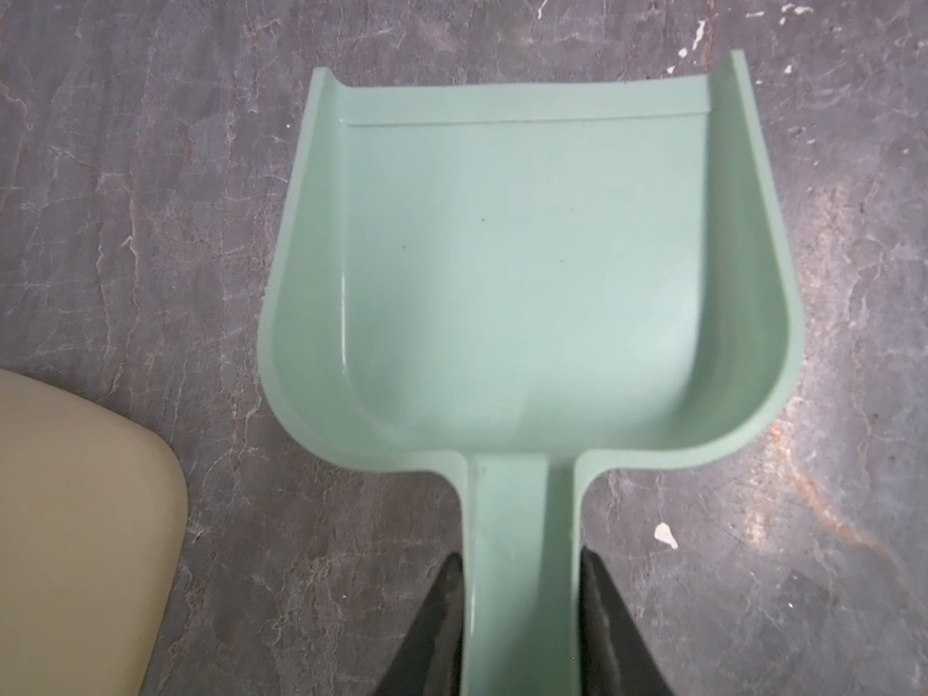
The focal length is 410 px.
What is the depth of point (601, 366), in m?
0.127
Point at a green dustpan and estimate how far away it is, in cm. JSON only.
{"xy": [526, 255], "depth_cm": 13.4}
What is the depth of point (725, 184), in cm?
13.0
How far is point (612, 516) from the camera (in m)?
0.169
